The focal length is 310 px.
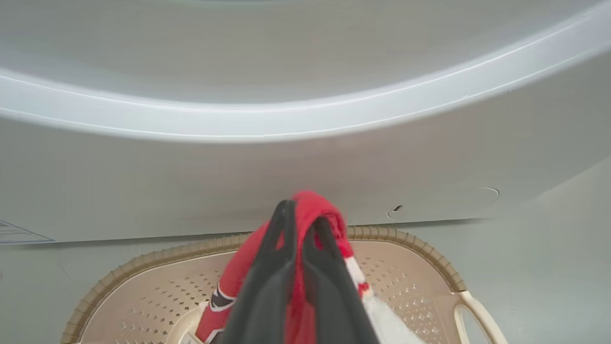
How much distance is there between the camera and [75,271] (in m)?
0.315

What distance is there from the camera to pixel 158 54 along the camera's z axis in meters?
0.135

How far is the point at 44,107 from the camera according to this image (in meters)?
0.138

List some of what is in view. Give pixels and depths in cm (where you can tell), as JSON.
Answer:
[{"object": "red cloth", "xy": [318, 201]}, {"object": "washing machine", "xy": [279, 61], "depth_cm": 14.5}, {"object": "basket", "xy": [151, 261]}]

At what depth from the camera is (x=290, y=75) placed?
5.99 inches

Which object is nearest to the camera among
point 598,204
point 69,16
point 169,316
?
point 69,16

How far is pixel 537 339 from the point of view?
328mm

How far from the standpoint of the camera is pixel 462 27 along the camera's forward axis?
0.439 feet

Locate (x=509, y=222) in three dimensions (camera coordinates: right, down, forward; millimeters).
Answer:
(251, 63, 384)

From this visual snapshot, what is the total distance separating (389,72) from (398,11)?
1.30 inches

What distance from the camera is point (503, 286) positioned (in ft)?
1.144

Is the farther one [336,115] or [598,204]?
[598,204]

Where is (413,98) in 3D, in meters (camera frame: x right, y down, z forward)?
(0.055, -0.037, 0.158)

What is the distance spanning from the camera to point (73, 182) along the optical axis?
0.192 m

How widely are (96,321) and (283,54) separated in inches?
8.08

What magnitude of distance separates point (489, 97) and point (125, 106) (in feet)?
0.584

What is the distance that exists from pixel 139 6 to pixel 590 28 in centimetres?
18.5

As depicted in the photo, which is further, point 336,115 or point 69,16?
point 336,115
